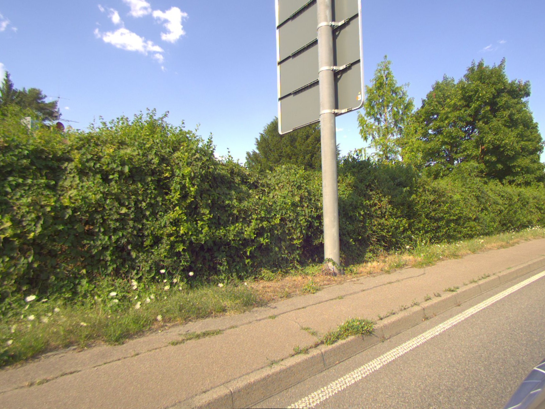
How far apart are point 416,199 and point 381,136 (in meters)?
7.54

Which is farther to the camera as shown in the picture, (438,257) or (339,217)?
(438,257)

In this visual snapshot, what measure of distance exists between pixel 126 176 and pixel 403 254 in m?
6.76

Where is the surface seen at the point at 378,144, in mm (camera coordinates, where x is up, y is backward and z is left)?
(2966, -17267, -5431)

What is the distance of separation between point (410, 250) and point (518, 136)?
1560cm

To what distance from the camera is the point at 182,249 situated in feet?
16.0

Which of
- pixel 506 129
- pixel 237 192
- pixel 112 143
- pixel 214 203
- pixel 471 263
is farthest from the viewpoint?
pixel 506 129

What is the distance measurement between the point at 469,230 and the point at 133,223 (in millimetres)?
11046

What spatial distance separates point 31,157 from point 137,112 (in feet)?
8.18

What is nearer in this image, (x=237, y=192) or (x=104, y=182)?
(x=104, y=182)

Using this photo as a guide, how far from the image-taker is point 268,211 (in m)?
6.14

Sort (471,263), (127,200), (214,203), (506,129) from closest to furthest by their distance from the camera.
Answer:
(127,200) → (214,203) → (471,263) → (506,129)

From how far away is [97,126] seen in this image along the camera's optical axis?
189 inches

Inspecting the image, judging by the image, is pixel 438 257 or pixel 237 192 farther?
pixel 438 257

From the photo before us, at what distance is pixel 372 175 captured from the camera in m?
8.46

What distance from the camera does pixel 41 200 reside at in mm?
4020

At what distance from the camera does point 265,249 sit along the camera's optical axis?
20.4 feet

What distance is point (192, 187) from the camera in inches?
208

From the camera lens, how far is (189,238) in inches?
197

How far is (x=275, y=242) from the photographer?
629 cm

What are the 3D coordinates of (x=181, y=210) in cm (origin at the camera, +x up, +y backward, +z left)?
(-8, -498, 135)

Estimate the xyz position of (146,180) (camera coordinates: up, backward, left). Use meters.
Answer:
(0.34, -4.84, 1.80)

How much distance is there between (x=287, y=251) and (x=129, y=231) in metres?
3.20
